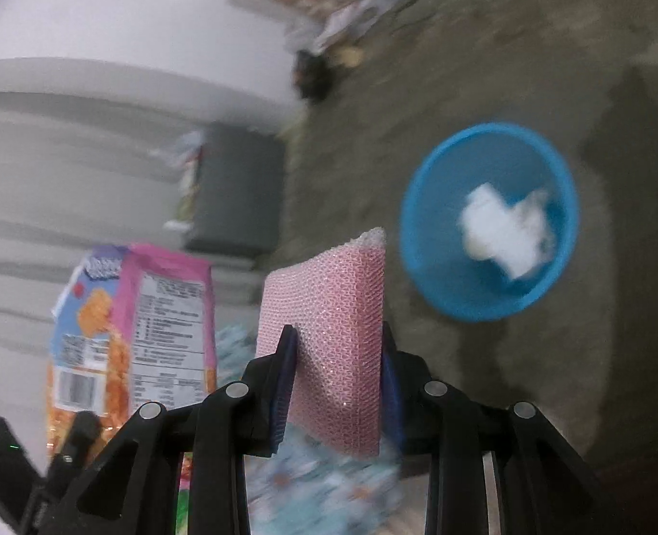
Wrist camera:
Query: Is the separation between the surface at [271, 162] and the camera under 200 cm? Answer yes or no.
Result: Yes.
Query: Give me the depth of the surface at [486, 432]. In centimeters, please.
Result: 6.0 cm.
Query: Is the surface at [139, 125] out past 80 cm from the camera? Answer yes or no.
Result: Yes.
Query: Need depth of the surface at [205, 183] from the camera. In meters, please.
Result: 1.067 m.
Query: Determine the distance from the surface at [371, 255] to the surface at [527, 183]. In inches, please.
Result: 14.7 in.
